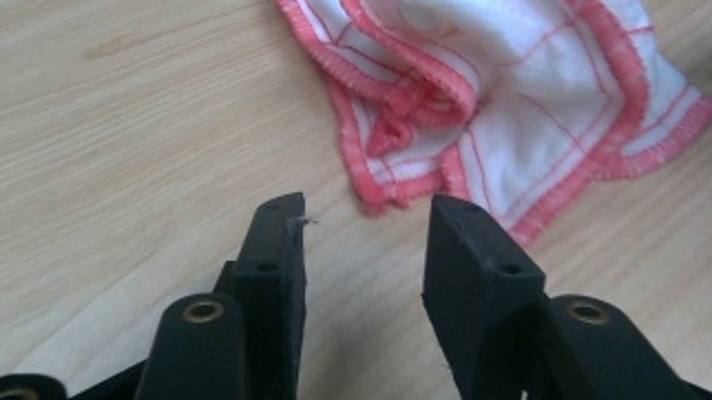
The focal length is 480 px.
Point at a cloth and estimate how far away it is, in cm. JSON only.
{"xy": [509, 93], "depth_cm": 13.8}
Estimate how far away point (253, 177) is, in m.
0.155
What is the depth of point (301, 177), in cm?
15.5
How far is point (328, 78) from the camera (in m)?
0.176
